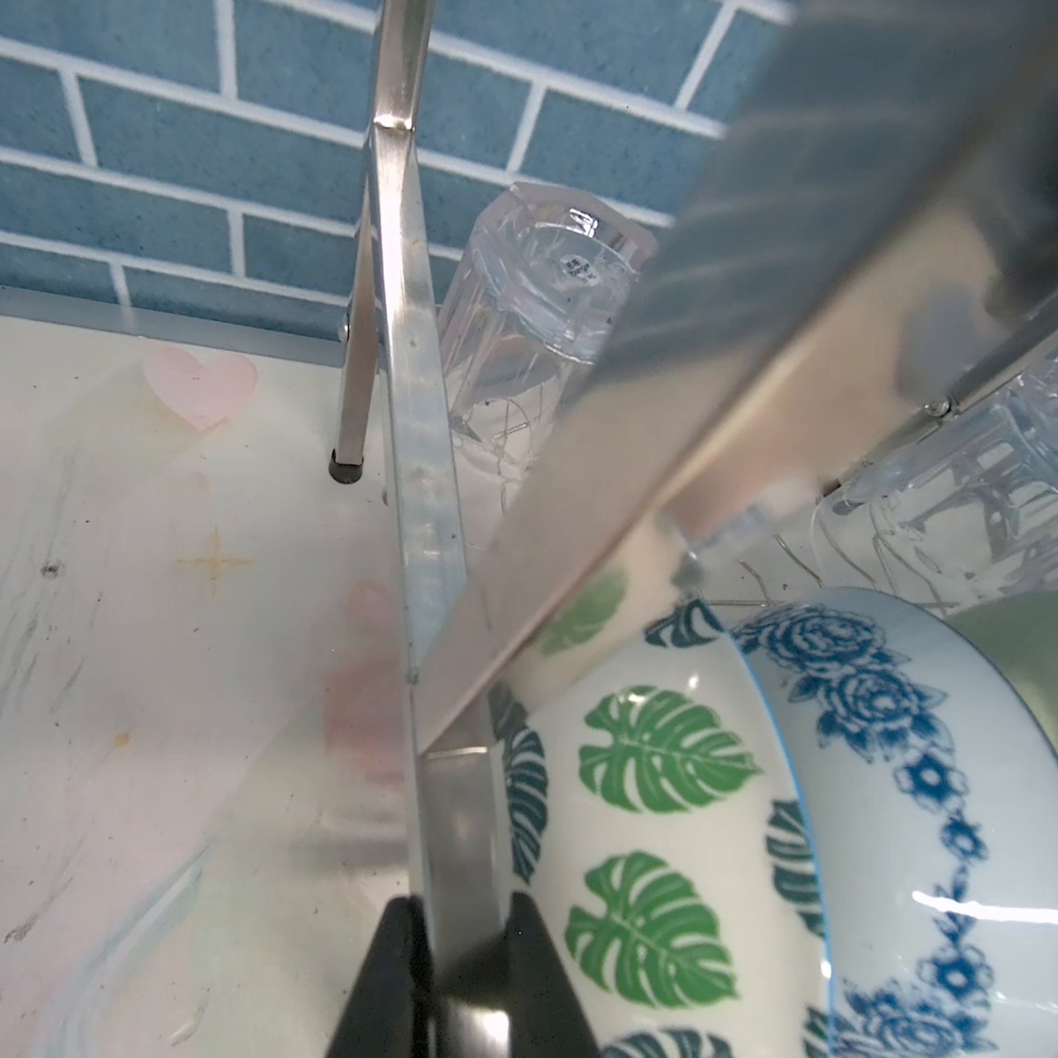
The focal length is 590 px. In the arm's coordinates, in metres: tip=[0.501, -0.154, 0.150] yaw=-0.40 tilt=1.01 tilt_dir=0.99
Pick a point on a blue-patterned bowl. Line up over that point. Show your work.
Blue-patterned bowl: at (940, 806)
Spot straight below the gripper: (450, 922)
Offset right in the image ≈ 0.093 m
Offset up in the image ≈ 0.017 m
Image right, in the arm's axes = (cos(yaw), sin(yaw)) = (cos(-0.40), sin(-0.40)) = (0.921, -0.389)
Image up, in the arm's axes = (-sin(yaw), cos(yaw)) = (0.389, 0.921)
Move = offset right · image right + offset up · image up = 0.093 · (0.921, -0.389) + 0.017 · (0.389, 0.921) = (0.092, -0.021) m
Goal = tip + move = (0.501, -0.154) + (0.092, -0.021) = (0.593, -0.175) m
Length of the move = √(0.092² + (-0.021)²) = 0.094 m
Lined up already (within 0.02 m)? 0.094 ≥ 0.02, so no
